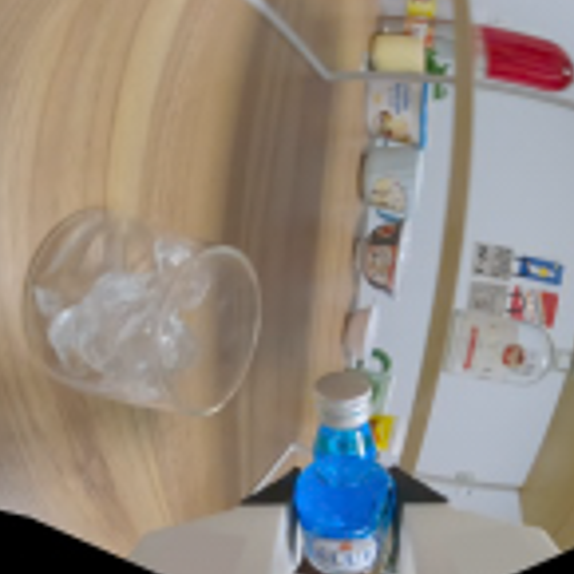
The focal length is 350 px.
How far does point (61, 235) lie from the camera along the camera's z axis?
12.1 centimetres

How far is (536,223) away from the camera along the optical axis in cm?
154.5

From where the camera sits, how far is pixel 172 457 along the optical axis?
216 mm

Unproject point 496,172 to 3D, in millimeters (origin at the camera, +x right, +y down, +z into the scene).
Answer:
(1146, -672, 1606)

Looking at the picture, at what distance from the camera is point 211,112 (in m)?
0.206

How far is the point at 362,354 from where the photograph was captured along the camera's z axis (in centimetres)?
60.9

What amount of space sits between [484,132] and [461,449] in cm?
200.5

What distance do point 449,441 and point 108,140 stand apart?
236.4cm

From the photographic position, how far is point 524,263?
5.269ft

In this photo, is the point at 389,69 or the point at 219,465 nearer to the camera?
the point at 219,465

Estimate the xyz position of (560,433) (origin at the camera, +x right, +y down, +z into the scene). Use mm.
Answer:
(279, 152, 251)

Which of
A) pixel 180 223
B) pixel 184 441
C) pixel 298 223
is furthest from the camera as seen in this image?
pixel 298 223

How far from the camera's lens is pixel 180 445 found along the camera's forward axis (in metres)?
0.226

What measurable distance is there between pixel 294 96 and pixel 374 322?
0.443 meters

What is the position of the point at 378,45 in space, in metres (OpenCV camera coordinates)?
(0.143, -0.438, 0.491)

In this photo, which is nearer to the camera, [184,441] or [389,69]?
[184,441]

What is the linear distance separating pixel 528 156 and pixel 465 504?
2416 millimetres

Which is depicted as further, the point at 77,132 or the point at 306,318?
the point at 306,318

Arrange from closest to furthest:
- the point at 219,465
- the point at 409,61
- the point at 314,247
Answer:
the point at 219,465 → the point at 314,247 → the point at 409,61

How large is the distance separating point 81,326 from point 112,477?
0.115 meters

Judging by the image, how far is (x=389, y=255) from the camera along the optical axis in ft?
1.746

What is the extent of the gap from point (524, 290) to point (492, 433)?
3.111ft

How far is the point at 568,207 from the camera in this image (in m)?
1.442
